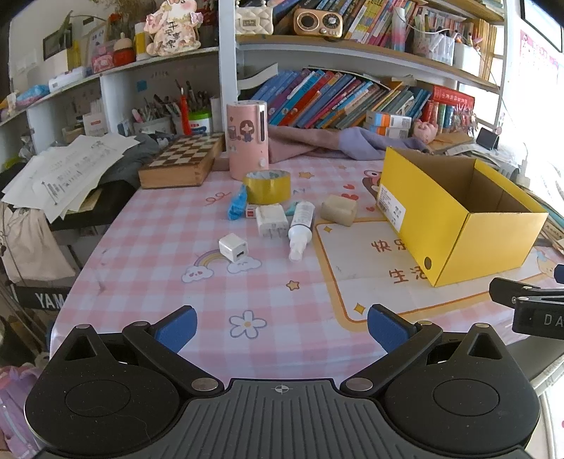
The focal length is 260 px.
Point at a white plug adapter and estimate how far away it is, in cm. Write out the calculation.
Pixel: (271, 220)
Opposite edges: (257, 223), (287, 219)
Apparent size = sqrt((287 - 257)**2 + (223 - 219)**2) = 30 px
True size ~ 4.6 cm
Distance = focal length * true size / apparent size = 260 * 4.6 / 30 = 39.9 cm
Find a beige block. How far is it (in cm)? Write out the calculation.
Pixel: (338, 209)
Opposite edges: (321, 205), (355, 215)
Apparent size = sqrt((355 - 321)**2 + (215 - 205)**2) = 35 px
True size ~ 5.9 cm
Distance = focal length * true size / apparent size = 260 * 5.9 / 35 = 43.8 cm
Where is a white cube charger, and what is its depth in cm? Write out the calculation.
Pixel: (233, 247)
Opposite edges: (226, 235), (240, 259)
Apparent size = sqrt((240 - 226)**2 + (259 - 235)**2) = 28 px
True size ~ 3.8 cm
Distance = focal length * true size / apparent size = 260 * 3.8 / 28 = 35.3 cm
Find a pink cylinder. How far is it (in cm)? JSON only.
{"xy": [247, 139], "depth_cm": 49.9}
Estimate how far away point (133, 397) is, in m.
0.049
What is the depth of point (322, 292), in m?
0.315
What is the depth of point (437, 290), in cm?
31.3
